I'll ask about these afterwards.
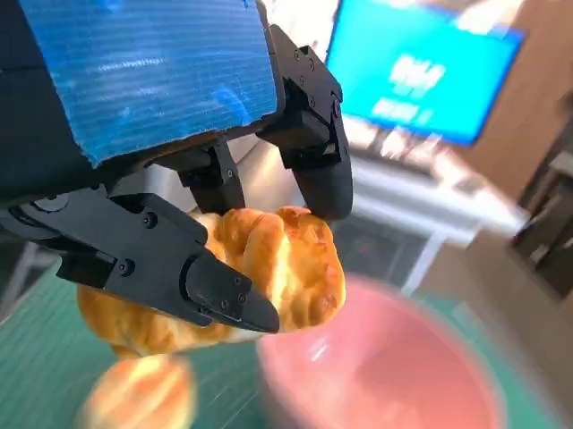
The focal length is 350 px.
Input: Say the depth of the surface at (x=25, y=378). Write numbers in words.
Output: Twenty-seven centimetres.
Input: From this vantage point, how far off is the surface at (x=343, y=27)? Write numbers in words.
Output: One hundred fourteen centimetres.
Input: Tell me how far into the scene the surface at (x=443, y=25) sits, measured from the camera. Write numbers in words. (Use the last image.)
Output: One hundred twelve centimetres.
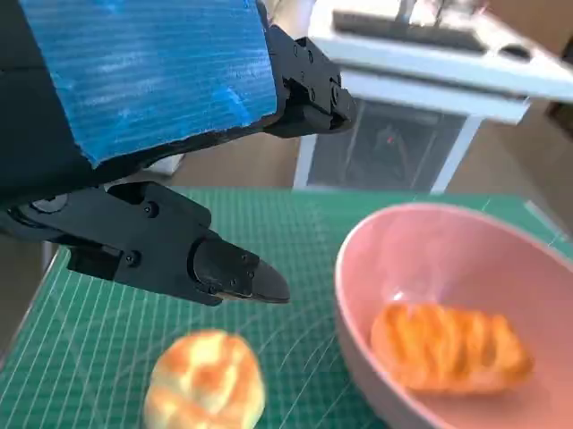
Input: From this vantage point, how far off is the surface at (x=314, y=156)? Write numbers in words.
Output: One hundred fifty centimetres.
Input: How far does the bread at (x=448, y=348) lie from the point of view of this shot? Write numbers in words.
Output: Twenty-four centimetres.
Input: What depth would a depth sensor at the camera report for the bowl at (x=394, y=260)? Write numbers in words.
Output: Thirty centimetres.
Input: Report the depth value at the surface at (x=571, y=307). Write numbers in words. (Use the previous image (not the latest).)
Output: Two hundred forty-five centimetres.
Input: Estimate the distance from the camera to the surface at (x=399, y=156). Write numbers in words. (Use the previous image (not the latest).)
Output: One hundred thirty-five centimetres.
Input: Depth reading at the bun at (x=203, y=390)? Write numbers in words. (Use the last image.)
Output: Twenty centimetres.
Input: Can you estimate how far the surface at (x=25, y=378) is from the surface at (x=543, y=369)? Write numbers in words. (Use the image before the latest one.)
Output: Two hundred twenty-five centimetres.
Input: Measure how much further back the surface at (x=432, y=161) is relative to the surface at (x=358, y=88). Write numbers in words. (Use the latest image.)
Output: Forty-seven centimetres.
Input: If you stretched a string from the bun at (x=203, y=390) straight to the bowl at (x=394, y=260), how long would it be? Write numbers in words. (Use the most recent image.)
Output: Eighteen centimetres.
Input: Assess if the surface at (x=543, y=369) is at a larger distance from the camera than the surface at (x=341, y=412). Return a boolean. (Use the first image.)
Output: True
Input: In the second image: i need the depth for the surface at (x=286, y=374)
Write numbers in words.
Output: Twenty-six centimetres.
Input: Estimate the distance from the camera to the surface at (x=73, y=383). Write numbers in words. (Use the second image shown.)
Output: Twenty-four centimetres.
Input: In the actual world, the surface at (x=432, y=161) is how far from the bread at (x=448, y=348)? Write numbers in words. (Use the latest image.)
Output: One hundred thirty-eight centimetres.
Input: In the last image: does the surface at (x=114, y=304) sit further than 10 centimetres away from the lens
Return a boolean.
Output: True
